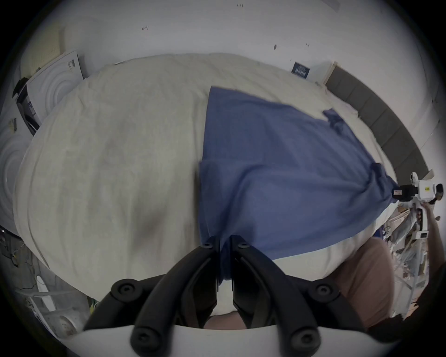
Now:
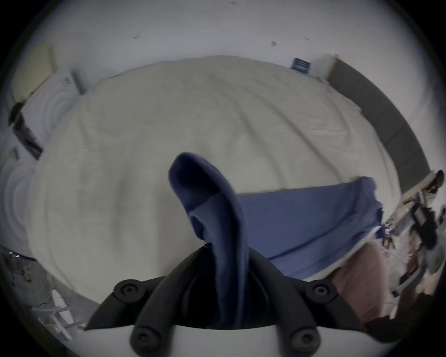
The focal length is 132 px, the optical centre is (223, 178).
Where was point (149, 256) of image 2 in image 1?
[120, 217]
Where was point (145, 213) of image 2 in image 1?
[127, 164]
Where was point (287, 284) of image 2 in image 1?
on the gripper
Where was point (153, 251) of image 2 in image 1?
[126, 210]
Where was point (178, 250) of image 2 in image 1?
[157, 210]
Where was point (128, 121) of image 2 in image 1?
[129, 89]
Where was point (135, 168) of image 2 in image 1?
[128, 123]
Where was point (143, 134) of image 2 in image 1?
[143, 98]
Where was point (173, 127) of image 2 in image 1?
[175, 93]
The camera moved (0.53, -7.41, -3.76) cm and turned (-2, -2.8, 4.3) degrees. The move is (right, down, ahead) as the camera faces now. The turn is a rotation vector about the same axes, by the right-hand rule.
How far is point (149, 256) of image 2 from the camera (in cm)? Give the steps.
Match in image 1: (120, 217)
Lens distortion: too large to triangulate
Depth ≈ 16.7 cm
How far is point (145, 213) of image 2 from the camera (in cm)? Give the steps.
Match in image 1: (127, 164)
Lens distortion: too large to triangulate
Depth ≈ 19.8 cm
